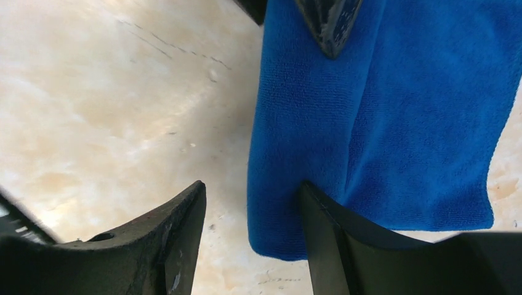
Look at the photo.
you're the gripper. is the towel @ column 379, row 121 less than 0.05m from your fingertips? Answer yes or no.
=> No.
